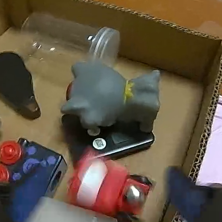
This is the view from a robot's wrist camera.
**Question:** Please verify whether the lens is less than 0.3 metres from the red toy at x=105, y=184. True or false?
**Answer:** True.

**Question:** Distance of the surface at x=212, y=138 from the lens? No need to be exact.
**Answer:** 0.26 metres.

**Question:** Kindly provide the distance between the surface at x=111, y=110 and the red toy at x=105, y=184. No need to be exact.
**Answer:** 0.06 metres.

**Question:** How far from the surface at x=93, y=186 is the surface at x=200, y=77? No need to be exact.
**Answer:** 0.17 metres.

